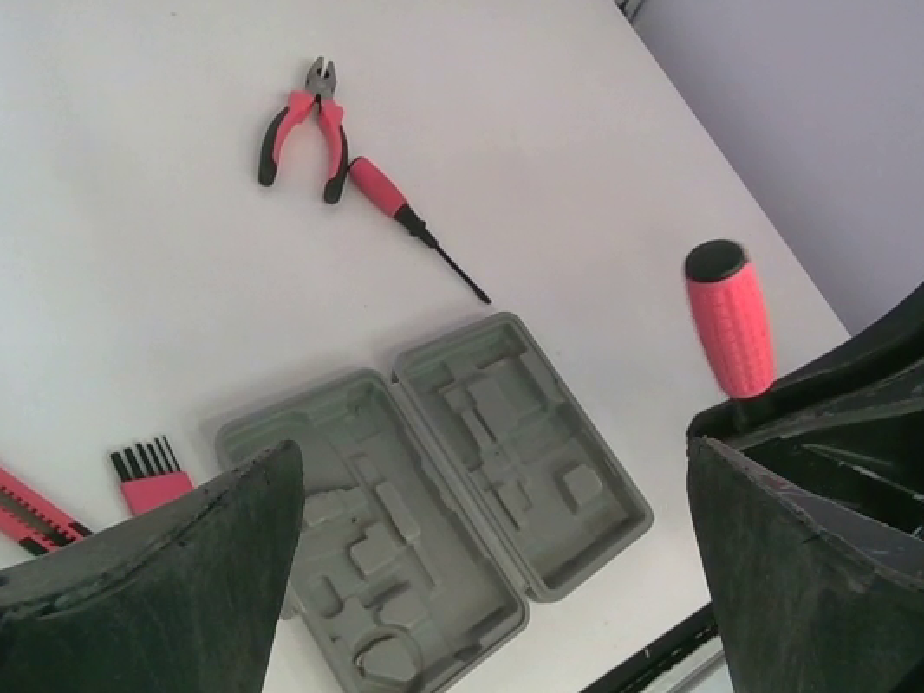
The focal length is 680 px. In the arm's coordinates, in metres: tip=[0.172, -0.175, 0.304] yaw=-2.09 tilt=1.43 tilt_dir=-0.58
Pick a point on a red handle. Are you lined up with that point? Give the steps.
Red handle: at (720, 278)
Where the gripper would land if lowered vertically: (288, 654)
Gap right in the picture ~ 0.065 m
Gap up in the picture ~ 0.064 m
Picture right, in the arm's axes = (cos(yaw), sin(yaw)) = (cos(-2.09), sin(-2.09)) = (-0.496, -0.868)
Picture up, in the arm's axes = (-sin(yaw), cos(yaw)) = (0.868, -0.496)
Move = gap right * picture right + gap up * picture up = 0.065 * (-0.496, -0.868) + 0.064 * (0.868, -0.496) = (0.023, -0.088) m
New position = tip + move = (0.172, -0.175) + (0.023, -0.088) = (0.195, -0.263) m
Length of the move = sqrt(0.023**2 + (-0.088)**2) = 0.091 m
Lined up (within 0.02 m)? 0.091 >= 0.02, so no
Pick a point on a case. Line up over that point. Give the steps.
Case: at (467, 487)
Where the gripper would land if lowered vertically: (288, 654)
Gap right in the picture ~ 0.098 m
Gap up in the picture ~ 0.109 m
Picture right, in the arm's axes = (cos(yaw), sin(yaw)) = (cos(-2.09), sin(-2.09)) = (-0.496, -0.868)
Picture up, in the arm's axes = (-sin(yaw), cos(yaw)) = (0.868, -0.496)
Move = gap right * picture right + gap up * picture up = 0.098 * (-0.496, -0.868) + 0.109 * (0.868, -0.496) = (0.046, -0.139) m
New position = tip + move = (0.172, -0.175) + (0.046, -0.139) = (0.218, -0.314) m
Length of the move = sqrt(0.046**2 + (-0.139)**2) = 0.146 m
Lined up already (within 0.02 m)? 0.146 >= 0.02, so no
